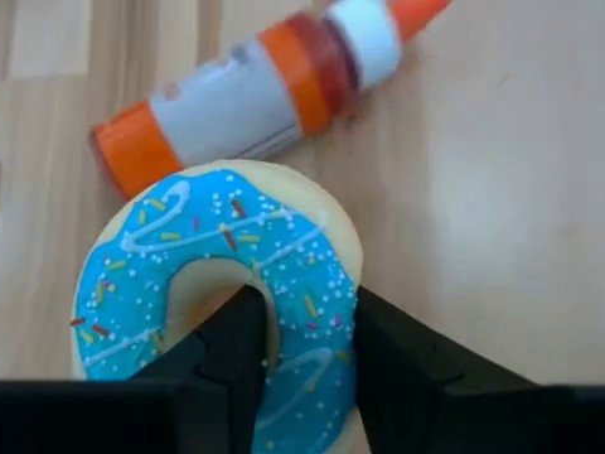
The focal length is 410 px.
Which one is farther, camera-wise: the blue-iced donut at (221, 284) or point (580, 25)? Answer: Point (580, 25), it's more distant.
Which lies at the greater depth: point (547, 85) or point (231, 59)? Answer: Point (547, 85) sits farther back.
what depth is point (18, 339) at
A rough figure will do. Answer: It's about 139 millimetres away.
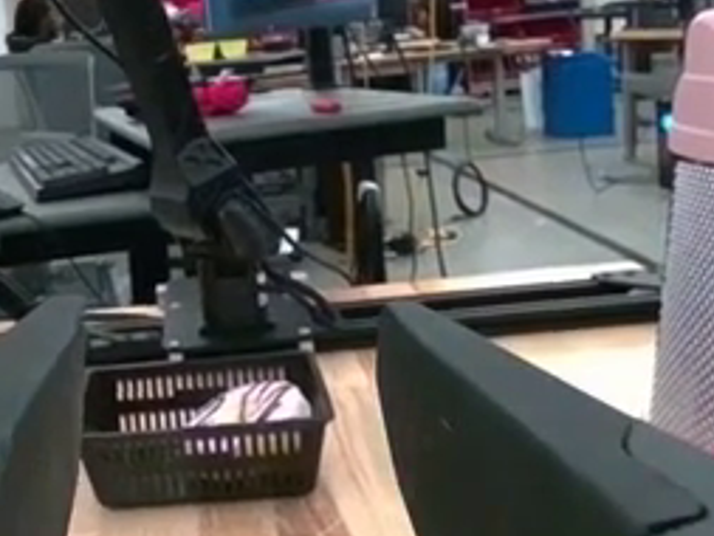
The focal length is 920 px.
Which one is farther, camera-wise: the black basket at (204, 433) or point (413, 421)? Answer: The black basket at (204, 433), it's more distant.
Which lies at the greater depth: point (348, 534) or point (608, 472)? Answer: Point (348, 534) sits farther back.
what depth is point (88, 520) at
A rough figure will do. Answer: It's about 529 millimetres away.
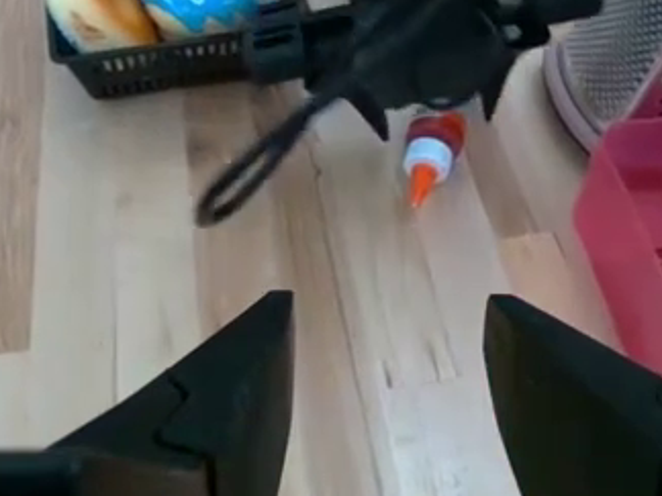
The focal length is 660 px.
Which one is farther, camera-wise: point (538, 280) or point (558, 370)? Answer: Point (538, 280), it's more distant.
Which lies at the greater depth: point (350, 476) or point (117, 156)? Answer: Point (117, 156) sits farther back.
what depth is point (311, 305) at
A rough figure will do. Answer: It's about 368 millimetres away.
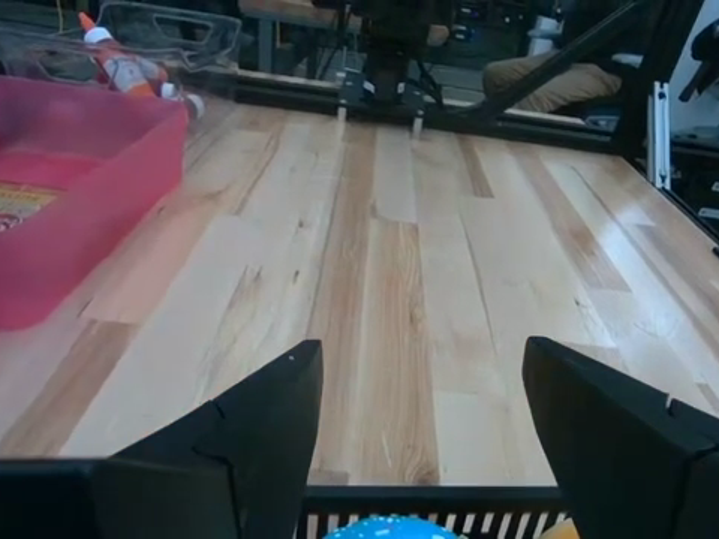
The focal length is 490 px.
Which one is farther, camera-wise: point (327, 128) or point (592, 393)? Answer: Point (327, 128), it's more distant.
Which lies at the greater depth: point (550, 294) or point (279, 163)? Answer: Point (279, 163) sits farther back.
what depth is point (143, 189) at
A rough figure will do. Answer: It's about 395 millimetres away.
